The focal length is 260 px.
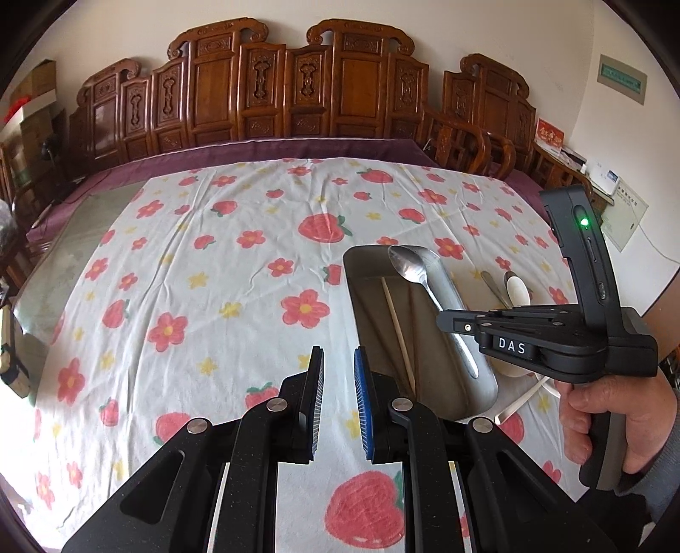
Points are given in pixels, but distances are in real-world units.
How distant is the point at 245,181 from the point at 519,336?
54.7 centimetres

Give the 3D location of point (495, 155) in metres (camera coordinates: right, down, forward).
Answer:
(0.619, -0.531, 0.805)

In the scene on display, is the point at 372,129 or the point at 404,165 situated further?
the point at 372,129

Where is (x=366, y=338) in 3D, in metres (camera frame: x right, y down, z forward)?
(0.029, 0.053, 0.281)

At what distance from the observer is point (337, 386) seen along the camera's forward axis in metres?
0.24

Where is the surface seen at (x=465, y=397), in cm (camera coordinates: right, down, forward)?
(13.5, 11.5, 24.0)

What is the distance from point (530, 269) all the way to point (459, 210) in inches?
7.64

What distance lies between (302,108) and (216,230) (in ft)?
3.14

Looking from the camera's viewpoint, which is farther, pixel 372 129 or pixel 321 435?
pixel 372 129

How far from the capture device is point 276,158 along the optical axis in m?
0.86

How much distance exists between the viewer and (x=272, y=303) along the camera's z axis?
0.30 metres

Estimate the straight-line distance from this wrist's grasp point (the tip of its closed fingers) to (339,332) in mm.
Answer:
153

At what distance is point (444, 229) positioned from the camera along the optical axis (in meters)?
0.44

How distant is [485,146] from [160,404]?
1003 mm

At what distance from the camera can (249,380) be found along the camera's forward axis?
237mm

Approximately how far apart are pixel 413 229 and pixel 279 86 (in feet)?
3.41

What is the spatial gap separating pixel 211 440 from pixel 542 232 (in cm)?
73.9

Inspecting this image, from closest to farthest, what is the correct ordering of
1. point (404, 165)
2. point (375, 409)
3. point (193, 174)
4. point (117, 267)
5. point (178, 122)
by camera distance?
1. point (375, 409)
2. point (117, 267)
3. point (193, 174)
4. point (404, 165)
5. point (178, 122)

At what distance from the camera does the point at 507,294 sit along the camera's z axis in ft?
1.14

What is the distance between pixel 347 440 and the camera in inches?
8.19

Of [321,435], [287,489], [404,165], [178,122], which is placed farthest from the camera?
[178,122]

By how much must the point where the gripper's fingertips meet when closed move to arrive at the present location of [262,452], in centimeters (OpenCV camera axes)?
(-2.0, 0.7, -7.4)

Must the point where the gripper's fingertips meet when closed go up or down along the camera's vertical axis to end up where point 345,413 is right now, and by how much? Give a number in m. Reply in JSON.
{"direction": "down", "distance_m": 0.081}

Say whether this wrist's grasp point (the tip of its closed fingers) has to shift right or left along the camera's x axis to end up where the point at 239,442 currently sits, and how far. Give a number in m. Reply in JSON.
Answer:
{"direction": "left", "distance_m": 0.027}

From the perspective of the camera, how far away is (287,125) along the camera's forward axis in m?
1.03

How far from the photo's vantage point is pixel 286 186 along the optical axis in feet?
1.60

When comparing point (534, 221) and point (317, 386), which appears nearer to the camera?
point (317, 386)
